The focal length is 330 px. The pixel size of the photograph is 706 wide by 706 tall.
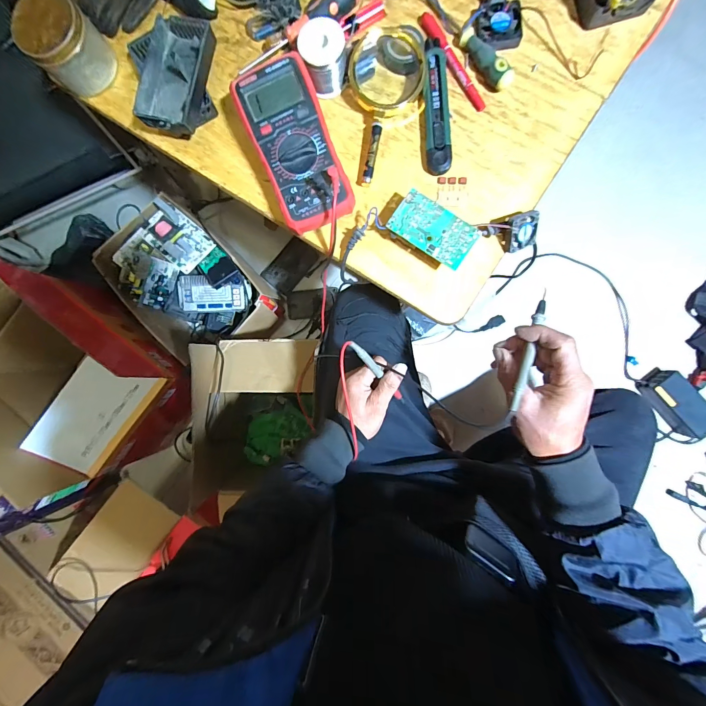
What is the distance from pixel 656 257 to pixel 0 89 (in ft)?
5.22

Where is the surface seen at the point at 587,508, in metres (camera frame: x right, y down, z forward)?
(0.228, 0.151, 0.325)

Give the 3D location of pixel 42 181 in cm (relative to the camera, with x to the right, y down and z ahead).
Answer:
(-67.9, -37.5, 73.2)

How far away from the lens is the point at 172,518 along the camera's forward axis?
72.0 cm

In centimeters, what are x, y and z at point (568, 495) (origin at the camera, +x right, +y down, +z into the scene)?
(21.4, 14.1, 33.2)

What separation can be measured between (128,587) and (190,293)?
2.174ft

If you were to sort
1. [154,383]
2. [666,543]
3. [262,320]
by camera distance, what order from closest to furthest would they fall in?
[154,383], [262,320], [666,543]

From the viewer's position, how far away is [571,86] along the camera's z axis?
1.309 feet

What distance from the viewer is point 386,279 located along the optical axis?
0.41 m

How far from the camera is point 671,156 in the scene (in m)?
0.95

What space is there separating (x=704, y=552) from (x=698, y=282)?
685mm

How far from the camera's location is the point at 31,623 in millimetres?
616

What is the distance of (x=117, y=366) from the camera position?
84.0 centimetres

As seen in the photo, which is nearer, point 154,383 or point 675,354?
point 154,383

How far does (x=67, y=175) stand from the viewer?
747 millimetres

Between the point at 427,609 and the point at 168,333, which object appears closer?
the point at 427,609

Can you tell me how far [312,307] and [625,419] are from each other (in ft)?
2.39

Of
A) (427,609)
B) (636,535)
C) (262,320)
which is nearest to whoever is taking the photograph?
(427,609)

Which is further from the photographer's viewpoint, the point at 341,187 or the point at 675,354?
the point at 675,354

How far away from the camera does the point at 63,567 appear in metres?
0.67

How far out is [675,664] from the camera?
280mm

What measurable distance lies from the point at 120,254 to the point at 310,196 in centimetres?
65.2

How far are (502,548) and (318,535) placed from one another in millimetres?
192
